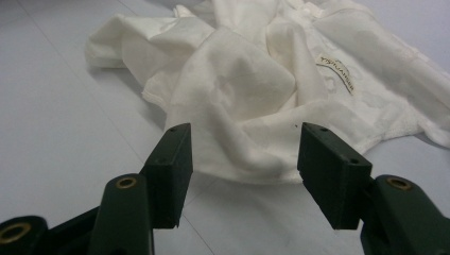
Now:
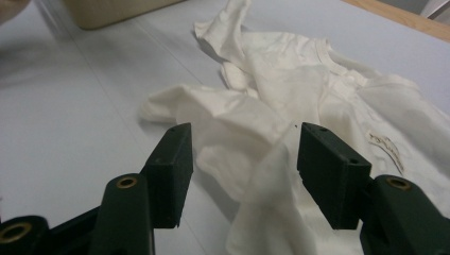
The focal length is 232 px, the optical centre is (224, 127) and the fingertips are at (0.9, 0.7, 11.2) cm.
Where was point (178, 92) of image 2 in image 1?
[118, 27]
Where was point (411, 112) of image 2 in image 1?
[361, 32]
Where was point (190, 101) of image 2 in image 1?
[133, 35]
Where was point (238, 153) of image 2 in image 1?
[176, 73]
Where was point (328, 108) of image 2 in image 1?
[275, 26]
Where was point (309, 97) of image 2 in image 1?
[260, 18]
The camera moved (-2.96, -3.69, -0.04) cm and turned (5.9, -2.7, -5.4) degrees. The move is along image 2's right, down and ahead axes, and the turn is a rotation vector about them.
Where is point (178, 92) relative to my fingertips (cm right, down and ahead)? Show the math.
In image 1: (118, 27)
Lens distortion: small
Without the rotation = (118, 27) rotated by (-5.9, 2.7, 5.4) degrees = (143, 47)
Parallax in y = 47 - 92 = -45 px
Pixels from centre = 47 - 127 = -80 px
Depth = (focal length · move down - pixels from centre · move ahead) / parallax = (232 · (-3.69) - (-80) · (-0.04)) / (-45) = (-856.08 - 3.2) / (-45) = -859.28 / (-45) = 19.1 cm
Right of the camera = (x - centre x) · depth / focal length = (178 - 224) · 19.1 / 232 = -3.8 cm
Down from the camera = (y - centre y) · depth / focal length = (92 - 127) · 19.1 / 232 = -2.9 cm
Offset = (right, down, depth) - fingertips = (-3.8, -2.9, 19.1) - (0.9, 0.7, 11.2) = (-4.7, -3.6, 7.9) cm
Between the fingers? no
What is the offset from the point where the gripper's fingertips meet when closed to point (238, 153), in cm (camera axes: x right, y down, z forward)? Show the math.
In image 1: (176, 73)
Lens distortion: small
Without the rotation = (176, 73) rotated by (-5.9, 2.7, 5.4) degrees = (192, 94)
Parallax in y = 94 - 153 = -59 px
Pixels from centre = 94 - 127 = -33 px
Depth = (focal length · move down - pixels from centre · move ahead) / parallax = (232 · (-3.69) - (-33) · (-0.04)) / (-59) = (-856.08 - 1.32) / (-59) = -857.4 / (-59) = 14.5 cm
Right of the camera = (x - centre x) · depth / focal length = (238 - 224) · 14.5 / 232 = 0.9 cm
Down from the camera = (y - centre y) · depth / focal length = (153 - 127) · 14.5 / 232 = 1.6 cm
Offset = (right, down, depth) - fingertips = (0.9, 1.6, 14.5) - (0.9, 0.7, 11.2) = (0.0, 0.9, 3.3) cm
Between the fingers? no
